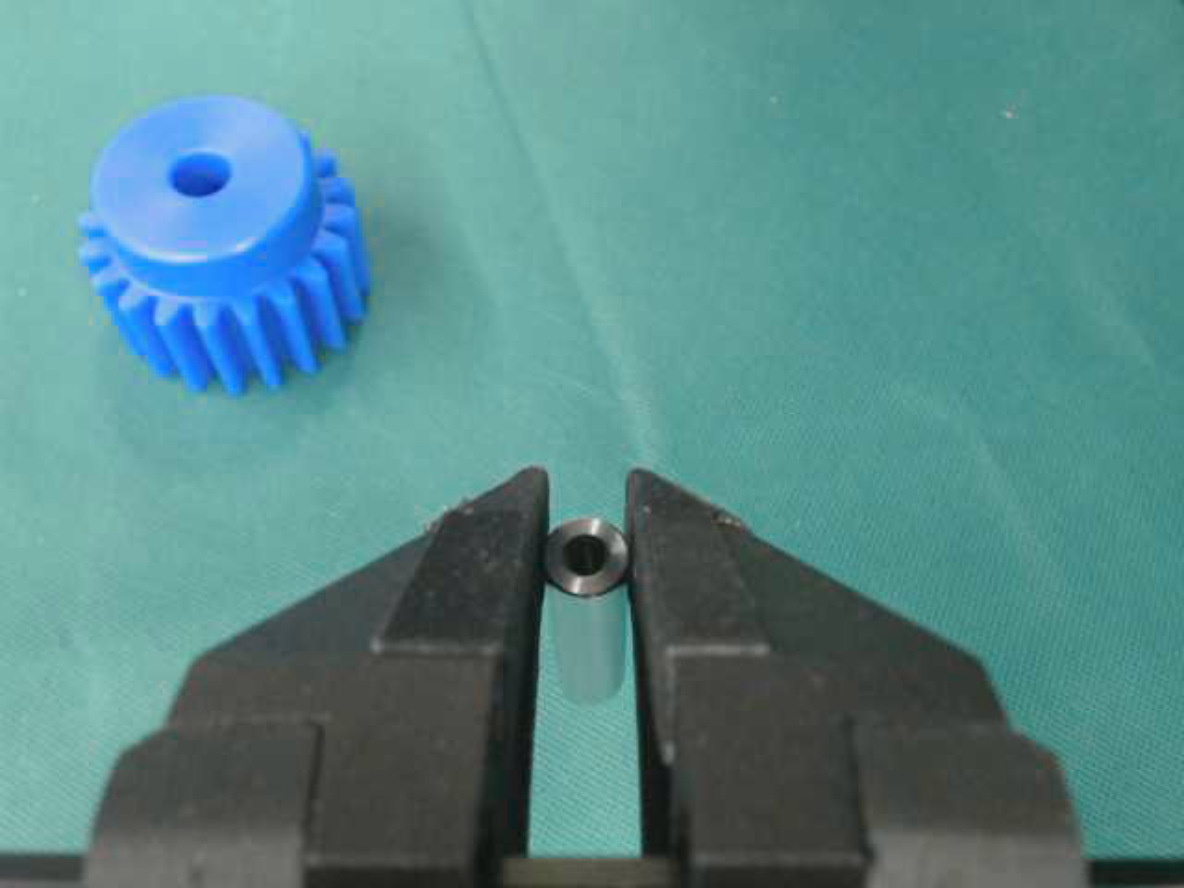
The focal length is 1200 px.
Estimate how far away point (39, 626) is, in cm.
26.4
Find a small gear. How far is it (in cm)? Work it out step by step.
Pixel: (224, 250)
Opposite edges: (149, 114), (302, 369)
Size in the image = sqrt((302 - 149)**2 + (369 - 114)**2) = 297 px
Physical size ~ 6.8 cm
Distance from the camera = focal length * physical size / size in the image = 1200 * 6.8 / 297 = 27.5 cm
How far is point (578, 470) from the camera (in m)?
0.28
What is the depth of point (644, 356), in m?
0.30
